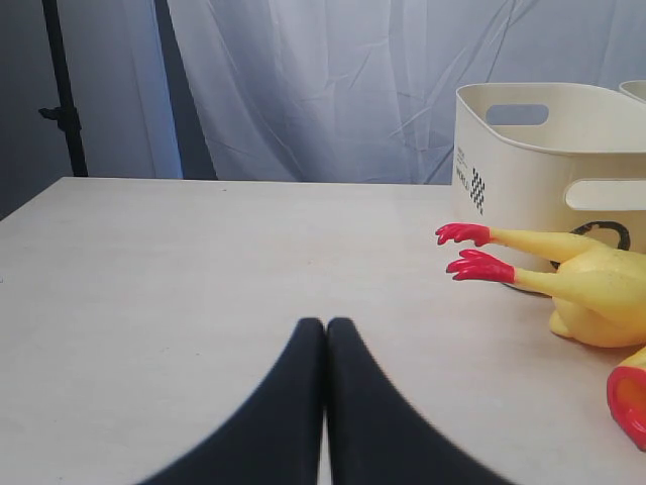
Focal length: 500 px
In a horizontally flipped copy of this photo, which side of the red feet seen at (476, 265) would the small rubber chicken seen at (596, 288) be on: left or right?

Left.

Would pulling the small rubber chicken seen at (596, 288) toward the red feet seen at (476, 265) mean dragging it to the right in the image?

No.

